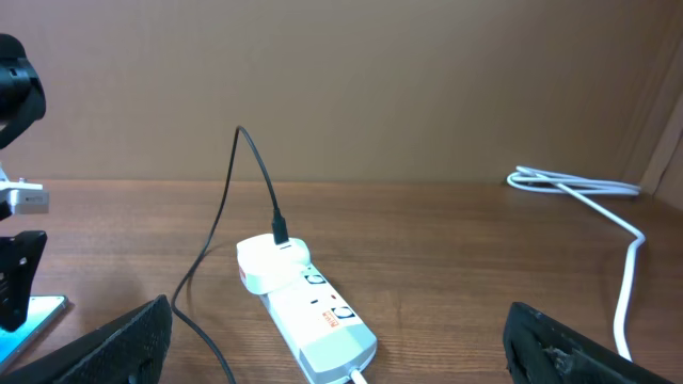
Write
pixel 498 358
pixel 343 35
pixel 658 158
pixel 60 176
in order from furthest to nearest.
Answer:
1. pixel 60 176
2. pixel 658 158
3. pixel 343 35
4. pixel 498 358

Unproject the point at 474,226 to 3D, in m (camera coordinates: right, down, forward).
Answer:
(0.200, 0.053, 0.509)

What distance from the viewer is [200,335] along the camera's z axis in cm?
32.2

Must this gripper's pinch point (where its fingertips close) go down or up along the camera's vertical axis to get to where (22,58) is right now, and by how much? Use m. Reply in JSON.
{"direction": "up", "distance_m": 0.142}

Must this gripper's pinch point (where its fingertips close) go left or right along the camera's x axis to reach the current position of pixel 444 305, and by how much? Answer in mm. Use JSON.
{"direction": "right", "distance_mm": 111}

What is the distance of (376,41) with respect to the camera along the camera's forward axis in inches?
21.73

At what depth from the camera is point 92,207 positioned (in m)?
0.551

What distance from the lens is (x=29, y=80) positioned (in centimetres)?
27.5

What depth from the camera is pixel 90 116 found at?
608mm

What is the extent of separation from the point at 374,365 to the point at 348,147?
1.333 feet

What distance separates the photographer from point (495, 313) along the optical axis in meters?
0.351

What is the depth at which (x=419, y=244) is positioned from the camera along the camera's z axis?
463 millimetres

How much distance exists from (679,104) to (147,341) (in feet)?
2.701

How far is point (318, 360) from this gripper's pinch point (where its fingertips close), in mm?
203

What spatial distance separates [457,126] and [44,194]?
0.582m

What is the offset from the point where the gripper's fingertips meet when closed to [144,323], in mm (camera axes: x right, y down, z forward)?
(-46, -3, -13)

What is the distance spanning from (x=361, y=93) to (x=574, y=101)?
36.9 centimetres

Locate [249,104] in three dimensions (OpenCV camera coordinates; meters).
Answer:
(-0.153, -0.150, 0.596)

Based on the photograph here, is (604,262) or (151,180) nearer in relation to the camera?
(604,262)

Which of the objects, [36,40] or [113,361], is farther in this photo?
[36,40]

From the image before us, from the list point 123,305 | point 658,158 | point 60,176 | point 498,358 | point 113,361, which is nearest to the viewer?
point 113,361

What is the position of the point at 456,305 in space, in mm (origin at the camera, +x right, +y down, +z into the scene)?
(124, 120, 361)

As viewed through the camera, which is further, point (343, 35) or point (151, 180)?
point (151, 180)

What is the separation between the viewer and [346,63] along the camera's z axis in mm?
567

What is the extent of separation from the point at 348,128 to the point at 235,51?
0.225 meters

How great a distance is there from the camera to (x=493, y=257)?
43.7cm

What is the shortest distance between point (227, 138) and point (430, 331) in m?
0.471
